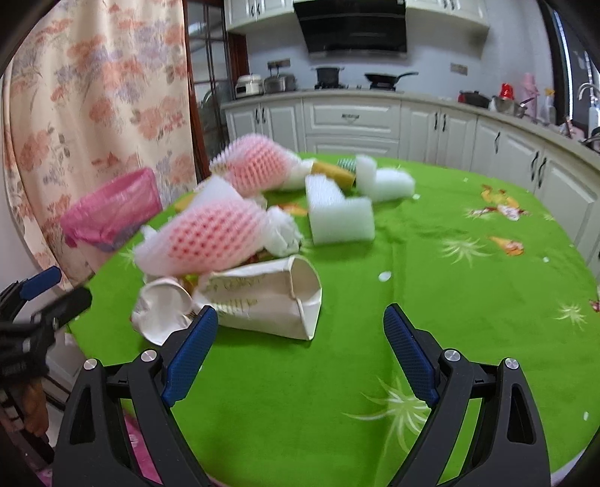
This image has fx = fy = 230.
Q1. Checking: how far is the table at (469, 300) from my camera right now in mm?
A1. It's 173 millimetres away.

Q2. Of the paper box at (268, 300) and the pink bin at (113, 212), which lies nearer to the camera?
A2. That's the paper box.

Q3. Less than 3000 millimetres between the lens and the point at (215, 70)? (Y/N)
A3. Y

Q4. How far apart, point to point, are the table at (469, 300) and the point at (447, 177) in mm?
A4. Around 340 millimetres, point to point.

